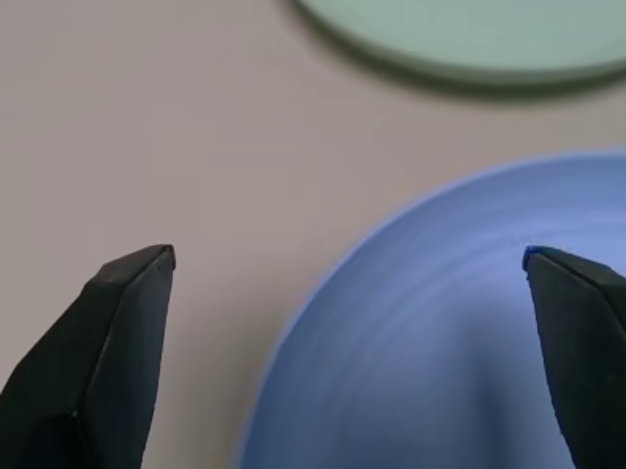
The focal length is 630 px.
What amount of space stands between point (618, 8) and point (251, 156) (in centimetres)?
14.2

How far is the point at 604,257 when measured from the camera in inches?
7.02

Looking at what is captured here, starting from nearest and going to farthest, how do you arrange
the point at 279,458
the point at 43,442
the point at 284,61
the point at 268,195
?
the point at 43,442, the point at 279,458, the point at 268,195, the point at 284,61

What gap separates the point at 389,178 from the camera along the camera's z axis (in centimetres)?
21.4

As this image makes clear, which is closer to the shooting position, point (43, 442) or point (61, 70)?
point (43, 442)

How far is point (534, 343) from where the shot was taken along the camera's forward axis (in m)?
0.178

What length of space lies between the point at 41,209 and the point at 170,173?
5.1 centimetres

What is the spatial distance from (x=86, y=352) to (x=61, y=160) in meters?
0.172

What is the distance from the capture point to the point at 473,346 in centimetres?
18.1

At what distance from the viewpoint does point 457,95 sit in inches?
8.83

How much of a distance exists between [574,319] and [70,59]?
0.776 ft

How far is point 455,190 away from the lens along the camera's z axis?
18.3 centimetres

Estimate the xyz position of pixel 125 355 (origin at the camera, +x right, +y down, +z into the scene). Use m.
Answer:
(-0.029, 0.019, 0.097)

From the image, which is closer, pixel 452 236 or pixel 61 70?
pixel 452 236

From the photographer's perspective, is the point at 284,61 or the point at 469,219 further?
the point at 284,61

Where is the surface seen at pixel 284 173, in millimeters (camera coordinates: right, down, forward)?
(-10, -22, 221)

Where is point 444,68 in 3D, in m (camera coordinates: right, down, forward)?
(0.044, -0.056, 0.209)

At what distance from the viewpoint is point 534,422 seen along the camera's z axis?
6.69 inches

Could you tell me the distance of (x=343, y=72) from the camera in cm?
23.7

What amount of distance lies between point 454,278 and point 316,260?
45 millimetres

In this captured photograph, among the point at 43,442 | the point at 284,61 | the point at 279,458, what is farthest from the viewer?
the point at 284,61

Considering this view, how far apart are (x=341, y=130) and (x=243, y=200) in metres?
0.044

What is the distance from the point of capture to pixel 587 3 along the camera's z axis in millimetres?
226
